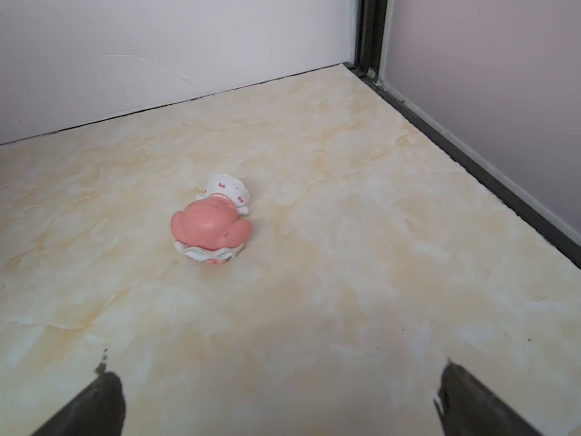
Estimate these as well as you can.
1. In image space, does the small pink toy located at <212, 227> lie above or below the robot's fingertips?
In the picture, the small pink toy located at <212, 227> is above the robot's fingertips.
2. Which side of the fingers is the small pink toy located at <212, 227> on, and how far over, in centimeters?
Roughly 5.1 centimeters left.
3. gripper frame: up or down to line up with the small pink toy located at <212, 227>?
You'd move down.
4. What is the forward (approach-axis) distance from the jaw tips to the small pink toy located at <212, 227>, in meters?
Something like 0.135 meters.
